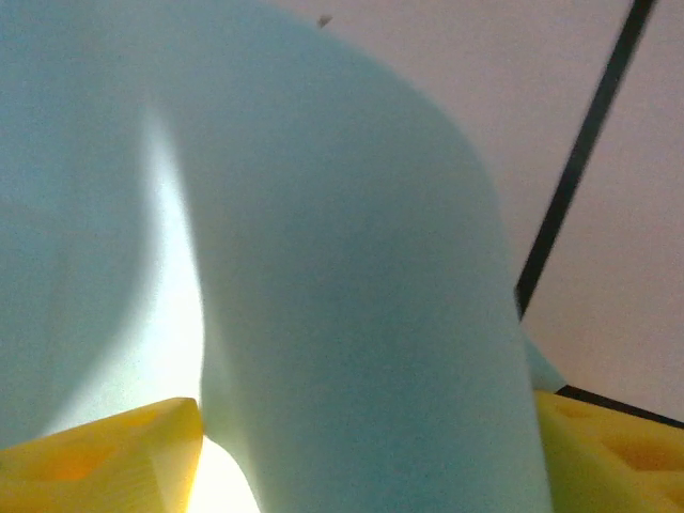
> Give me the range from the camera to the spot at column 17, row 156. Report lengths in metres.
About 0.094 metres
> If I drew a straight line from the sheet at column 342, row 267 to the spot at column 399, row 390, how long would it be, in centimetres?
About 2.9 centimetres
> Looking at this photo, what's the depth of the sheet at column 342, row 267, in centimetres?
About 8.9 centimetres
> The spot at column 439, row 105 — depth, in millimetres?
About 82 millimetres
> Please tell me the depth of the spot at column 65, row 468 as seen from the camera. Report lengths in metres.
About 0.072 metres
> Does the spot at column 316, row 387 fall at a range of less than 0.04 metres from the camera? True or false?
False
